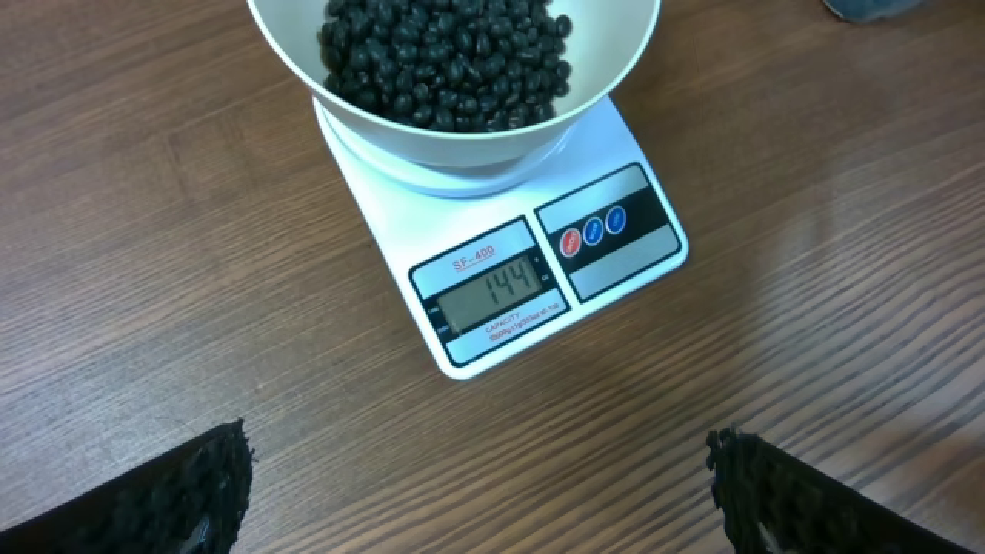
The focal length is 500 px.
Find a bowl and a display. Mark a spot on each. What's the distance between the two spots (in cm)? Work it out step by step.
Bowl: pixel (613, 23), depth ≈ 23.1 cm
Display: pixel (508, 285), depth ≈ 25.5 cm
Difference across the image ≈ 13.1 cm
Depth difference = 25.5 - 23.1 = 2.4 cm
Total distance = sqrt(difference across the image^2 + depth difference^2) = sqrt(13.1^2 + 2.4^2) = 13.3 cm
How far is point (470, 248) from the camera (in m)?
0.253
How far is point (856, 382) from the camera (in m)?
0.285
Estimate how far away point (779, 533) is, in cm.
8.1
